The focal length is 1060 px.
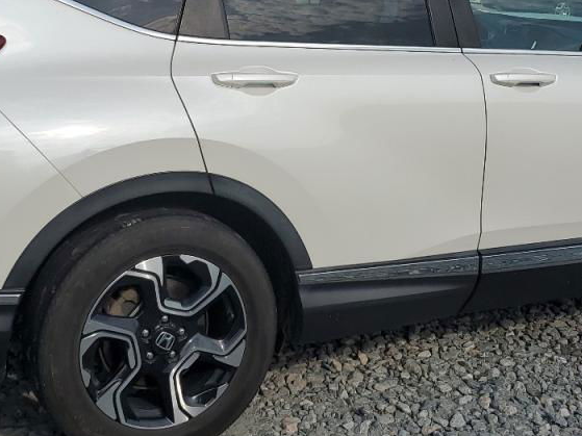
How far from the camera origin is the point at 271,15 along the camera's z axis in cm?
343

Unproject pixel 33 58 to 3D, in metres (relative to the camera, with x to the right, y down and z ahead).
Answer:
(-0.74, -0.46, 3.02)

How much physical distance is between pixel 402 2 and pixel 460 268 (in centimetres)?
96

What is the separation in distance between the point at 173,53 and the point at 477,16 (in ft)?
4.00

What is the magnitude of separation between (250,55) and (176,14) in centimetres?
26

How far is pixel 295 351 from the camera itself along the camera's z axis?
14.4ft

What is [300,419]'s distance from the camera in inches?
148

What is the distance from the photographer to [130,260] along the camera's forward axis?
124 inches

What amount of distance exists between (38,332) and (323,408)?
119 centimetres

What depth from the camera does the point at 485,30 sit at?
12.6 feet

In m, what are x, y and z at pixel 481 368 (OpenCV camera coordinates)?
(0.75, 0.59, 4.21)

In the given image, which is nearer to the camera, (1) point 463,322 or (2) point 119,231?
(2) point 119,231

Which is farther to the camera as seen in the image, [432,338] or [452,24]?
[432,338]

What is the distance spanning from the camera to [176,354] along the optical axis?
3308 mm

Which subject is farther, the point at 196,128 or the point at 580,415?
the point at 580,415

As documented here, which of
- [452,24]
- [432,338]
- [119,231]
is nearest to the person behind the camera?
[119,231]

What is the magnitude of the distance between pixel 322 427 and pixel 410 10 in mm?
1481

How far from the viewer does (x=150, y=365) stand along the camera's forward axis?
3.29 meters

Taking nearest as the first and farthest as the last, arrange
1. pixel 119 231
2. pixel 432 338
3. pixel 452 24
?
pixel 119 231, pixel 452 24, pixel 432 338

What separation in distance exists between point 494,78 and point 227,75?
1.02m

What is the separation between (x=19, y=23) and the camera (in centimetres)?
303

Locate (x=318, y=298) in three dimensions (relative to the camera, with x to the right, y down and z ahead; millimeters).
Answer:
(89, 263, 3522)

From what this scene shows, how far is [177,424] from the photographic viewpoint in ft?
11.0
